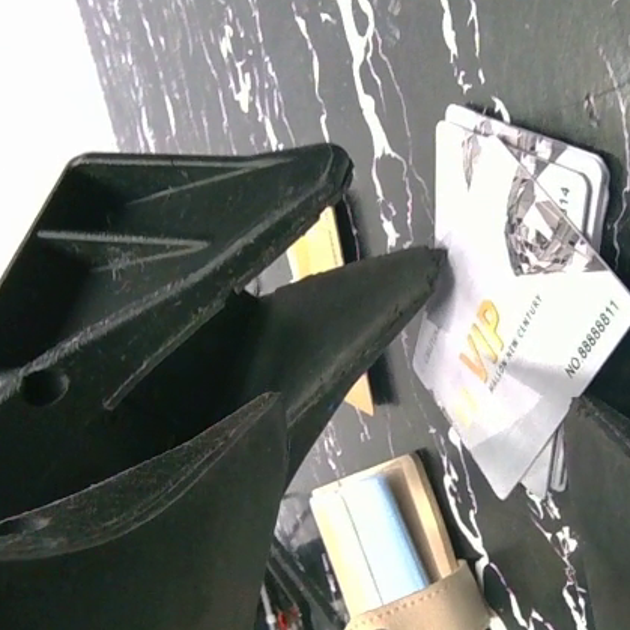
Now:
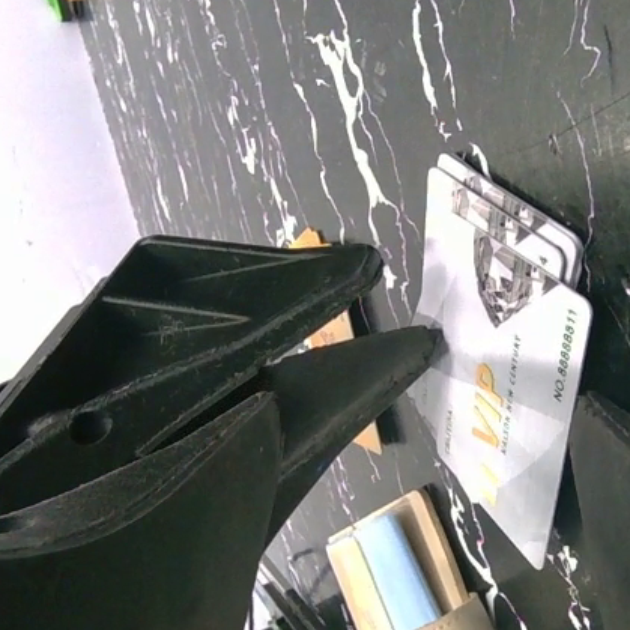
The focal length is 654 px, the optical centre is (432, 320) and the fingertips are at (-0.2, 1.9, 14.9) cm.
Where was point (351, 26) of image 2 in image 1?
out of view
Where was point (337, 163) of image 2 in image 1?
[340, 107]
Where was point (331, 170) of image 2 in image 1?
[333, 115]
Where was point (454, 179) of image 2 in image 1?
[465, 129]
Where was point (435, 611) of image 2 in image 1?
[423, 578]
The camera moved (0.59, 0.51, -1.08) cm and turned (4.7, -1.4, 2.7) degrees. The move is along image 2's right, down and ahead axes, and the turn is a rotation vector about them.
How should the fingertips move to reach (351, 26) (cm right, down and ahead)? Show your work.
Same point in image 1: out of view, so can't triangulate
Estimated depth ≈ 20.1 cm
Right of the camera = (x − centre x) × depth / focal length = (351 − 432) × 20.1 / 654 = -2.5 cm
Down from the camera = (y − centre y) × depth / focal length = (26 − 320) × 20.1 / 654 = -9.0 cm
From the fingertips = (right, down, depth) − fingertips = (-2.5, -9.0, 20.1) − (-0.2, 1.9, 14.9) = (-2.3, -10.9, 5.2) cm
Between the fingers? no
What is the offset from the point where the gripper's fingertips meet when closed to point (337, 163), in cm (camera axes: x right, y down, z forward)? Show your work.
Same point in image 1: (340, 107)
Lens distortion: small
With the camera's turn undone = (340, 107) rotated by (-4.7, 1.4, -2.7) degrees = (350, 170)
Shift in x = 350 − 337 = 13 px
Pixels from centre = 350 − 432 = -82 px
Depth = (focal length × move right − pixels from centre × move ahead) / shift = (654 × 0.59 − (-82) × (-1.08)) / 13 = (385.86 − 88.56) / 13 = 297.3 / 13 = 22.9 cm
Right of the camera = (x − centre x) × depth / focal length = (337 − 432) × 22.9 / 654 = -3.3 cm
Down from the camera = (y − centre y) × depth / focal length = (163 − 320) × 22.9 / 654 = -5.5 cm
From the fingertips = (right, down, depth) − fingertips = (-3.3, -5.5, 22.9) − (-0.2, 1.9, 14.9) = (-3.1, -7.4, 8.0) cm
Between the fingers? no
